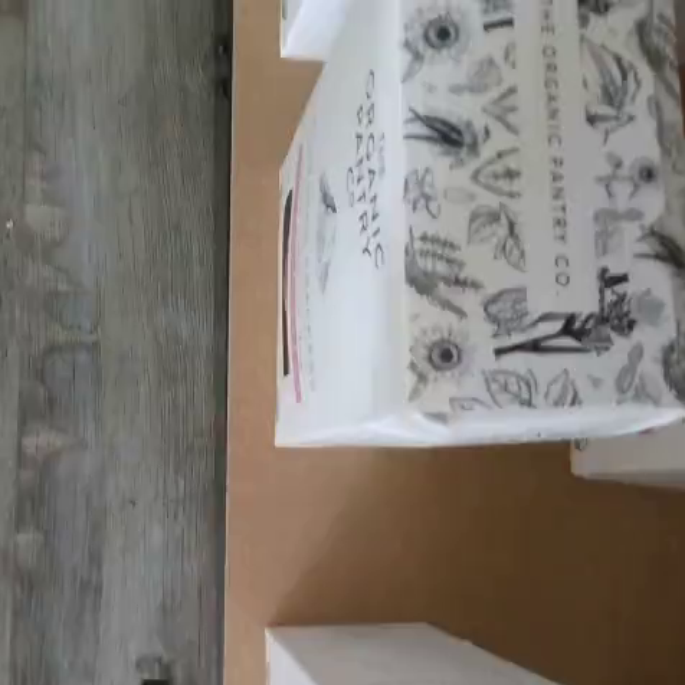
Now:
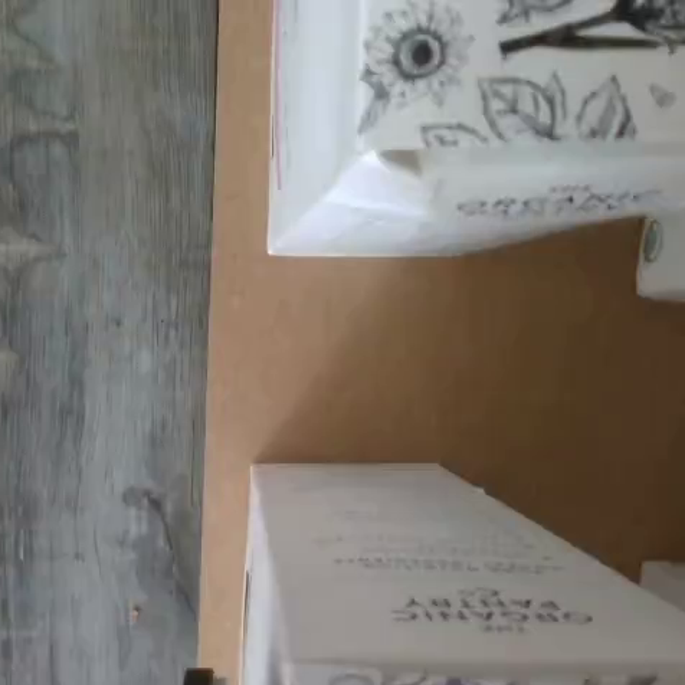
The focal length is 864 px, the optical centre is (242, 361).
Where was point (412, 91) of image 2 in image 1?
[442, 377]
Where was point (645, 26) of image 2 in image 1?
[581, 339]
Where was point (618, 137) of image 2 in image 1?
[571, 405]
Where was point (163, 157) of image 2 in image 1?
[171, 361]
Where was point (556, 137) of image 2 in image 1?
[533, 406]
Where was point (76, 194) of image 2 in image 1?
[98, 393]
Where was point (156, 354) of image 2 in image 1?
[166, 530]
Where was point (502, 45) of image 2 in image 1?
[495, 350]
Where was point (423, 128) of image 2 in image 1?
[450, 400]
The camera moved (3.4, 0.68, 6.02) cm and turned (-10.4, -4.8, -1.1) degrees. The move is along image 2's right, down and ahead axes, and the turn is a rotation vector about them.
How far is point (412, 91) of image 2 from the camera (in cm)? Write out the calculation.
Same point in image 1: (442, 377)
Lens distortion: small
With the camera's turn undone = (442, 377) rotated by (10.4, 4.8, 1.1) degrees = (524, 222)
Parallax in y = 222 - 91 = 131 px
Pixels from centre = 222 - 361 = -139 px
Depth = (focal length × move down - pixels from centre × move ahead) / parallax = (864 × 0.68 - (-139) × 6.02) / 131 = (587.52 - (-836.78)) / 131 = 1424.3 / 131 = 10.9 cm
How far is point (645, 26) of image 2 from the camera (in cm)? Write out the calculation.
Same point in image 1: (581, 339)
Lens distortion: small
With the camera's turn undone = (581, 339) rotated by (10.4, 4.8, 1.1) degrees = (678, 183)
Parallax in y = 183 - 26 = 157 px
Pixels from centre = 183 - 361 = -178 px
Depth = (focal length × move down - pixels from centre × move ahead) / parallax = (864 × 0.68 - (-178) × 6.02) / 157 = (587.52 - (-1071.56)) / 157 = 1659.08 / 157 = 10.6 cm
